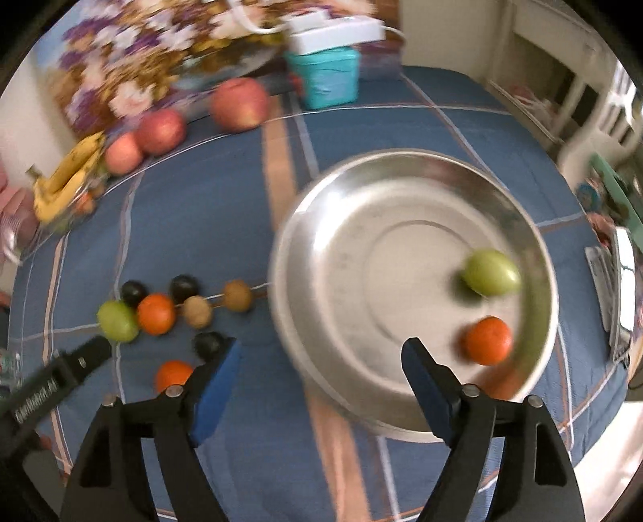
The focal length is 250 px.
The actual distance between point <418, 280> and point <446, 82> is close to 39.6 cm.
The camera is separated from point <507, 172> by 21.5 cm.
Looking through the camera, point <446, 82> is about 29.5 cm away.
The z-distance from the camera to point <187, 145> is 27.0 cm.
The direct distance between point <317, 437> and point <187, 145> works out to 36.6 cm.
